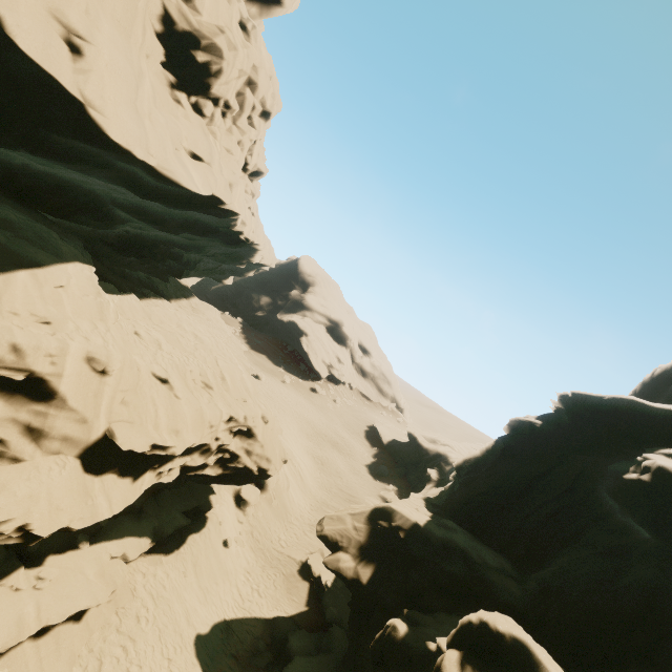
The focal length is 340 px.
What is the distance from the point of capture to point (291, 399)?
45531 millimetres

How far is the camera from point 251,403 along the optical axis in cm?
1767

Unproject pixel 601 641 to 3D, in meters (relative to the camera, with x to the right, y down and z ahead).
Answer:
(7.84, 9.01, 9.93)

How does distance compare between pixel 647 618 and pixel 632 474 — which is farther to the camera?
pixel 632 474

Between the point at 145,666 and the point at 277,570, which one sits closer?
the point at 145,666

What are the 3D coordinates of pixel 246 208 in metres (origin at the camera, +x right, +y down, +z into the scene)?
(-3.81, -5.42, 14.27)

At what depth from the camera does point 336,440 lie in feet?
139

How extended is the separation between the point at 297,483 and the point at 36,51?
1132 inches

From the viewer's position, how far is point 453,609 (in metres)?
13.1

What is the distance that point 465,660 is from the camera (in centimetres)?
781

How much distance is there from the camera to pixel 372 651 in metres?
11.4

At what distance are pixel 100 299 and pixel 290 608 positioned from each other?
57.0 feet

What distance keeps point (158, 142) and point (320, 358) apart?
5059 centimetres

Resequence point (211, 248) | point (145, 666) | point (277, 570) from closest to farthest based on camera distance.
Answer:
point (145, 666), point (277, 570), point (211, 248)

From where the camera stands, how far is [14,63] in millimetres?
6566

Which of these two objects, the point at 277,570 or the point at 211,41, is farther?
the point at 277,570

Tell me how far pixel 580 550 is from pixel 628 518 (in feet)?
7.33

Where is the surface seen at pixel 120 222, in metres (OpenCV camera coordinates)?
(-11.22, -5.92, 17.47)

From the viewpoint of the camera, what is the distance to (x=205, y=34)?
12.5 meters

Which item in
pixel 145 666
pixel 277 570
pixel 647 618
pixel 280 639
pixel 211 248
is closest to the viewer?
pixel 647 618

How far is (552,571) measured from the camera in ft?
42.1

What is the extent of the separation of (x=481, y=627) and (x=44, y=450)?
40.6ft

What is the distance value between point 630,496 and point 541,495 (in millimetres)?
4643
